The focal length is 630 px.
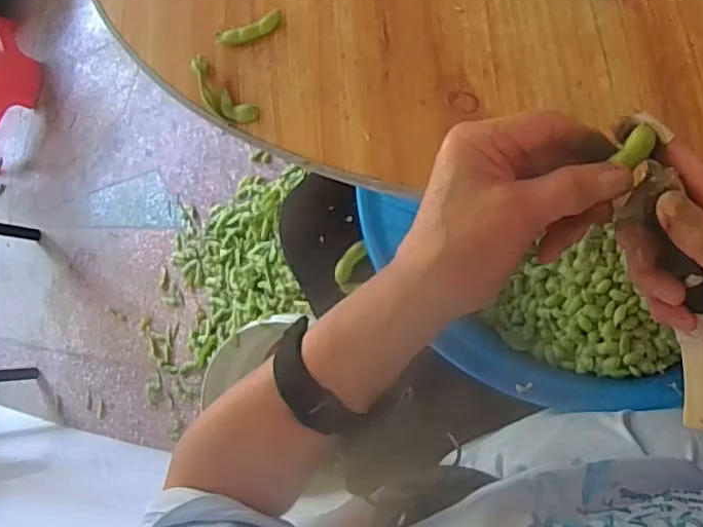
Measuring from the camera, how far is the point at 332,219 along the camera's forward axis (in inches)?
23.74

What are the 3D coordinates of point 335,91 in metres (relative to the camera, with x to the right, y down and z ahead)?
(-0.013, -0.112, 0.407)

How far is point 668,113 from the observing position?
329 millimetres

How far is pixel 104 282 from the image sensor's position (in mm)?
1457

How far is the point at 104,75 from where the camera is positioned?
1486 millimetres

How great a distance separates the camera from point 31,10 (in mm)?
1603

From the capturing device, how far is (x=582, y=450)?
392 millimetres

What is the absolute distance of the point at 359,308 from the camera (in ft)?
1.004

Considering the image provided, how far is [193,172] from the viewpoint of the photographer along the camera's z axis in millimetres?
1362

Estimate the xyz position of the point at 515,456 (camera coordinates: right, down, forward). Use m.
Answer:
(0.111, 0.140, 0.429)

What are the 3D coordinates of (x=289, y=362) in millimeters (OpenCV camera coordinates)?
(-35, 52, 335)

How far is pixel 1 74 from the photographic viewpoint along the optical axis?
1.520 meters
